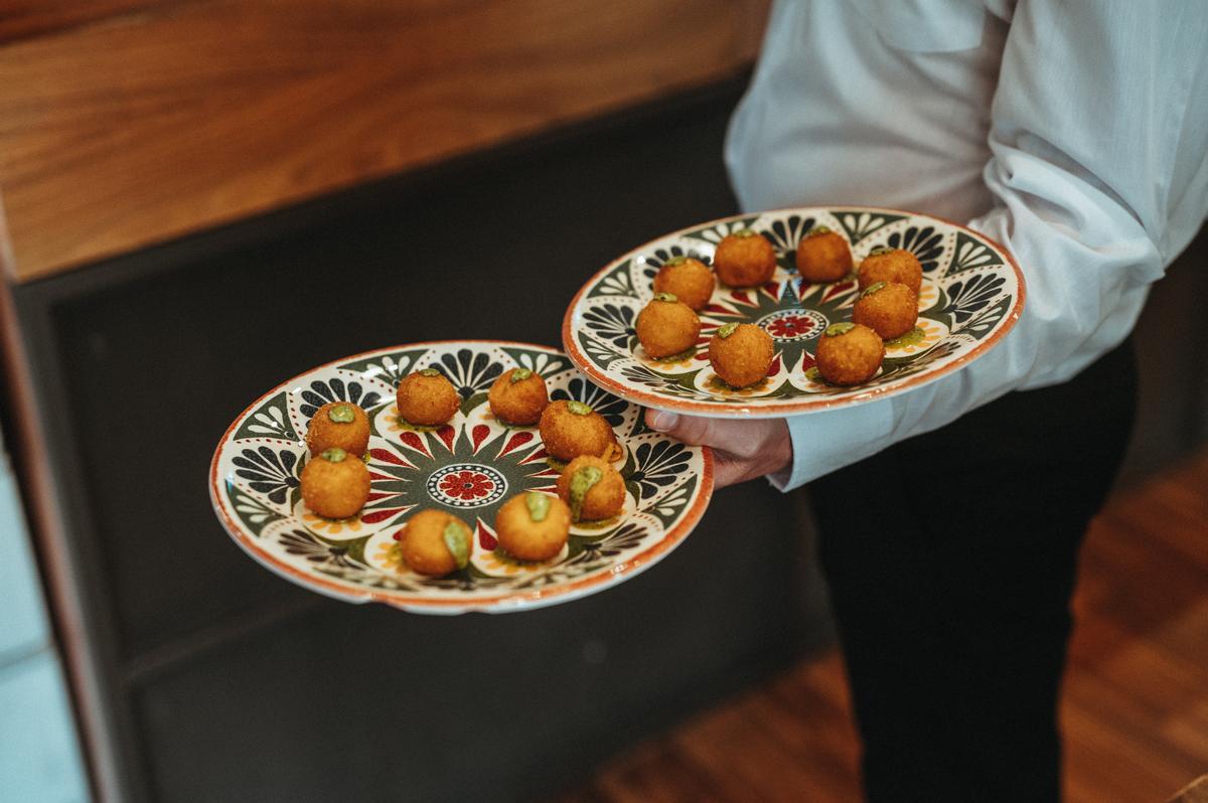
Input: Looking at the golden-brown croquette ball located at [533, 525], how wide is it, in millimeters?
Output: 39 millimeters.
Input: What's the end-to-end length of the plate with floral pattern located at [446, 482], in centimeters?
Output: 27.5 centimeters.
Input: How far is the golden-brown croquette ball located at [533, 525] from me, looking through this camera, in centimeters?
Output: 95.4 centimeters.
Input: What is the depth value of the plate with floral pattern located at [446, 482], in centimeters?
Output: 103.5 centimeters.
